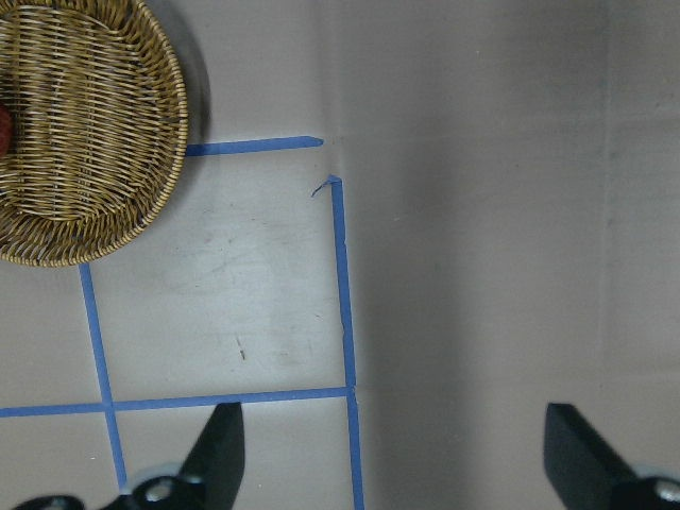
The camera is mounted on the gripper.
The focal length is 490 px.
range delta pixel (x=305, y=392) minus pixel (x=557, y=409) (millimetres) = 333
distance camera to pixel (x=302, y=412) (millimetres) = 476
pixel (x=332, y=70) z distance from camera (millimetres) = 417
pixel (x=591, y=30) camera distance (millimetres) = 410
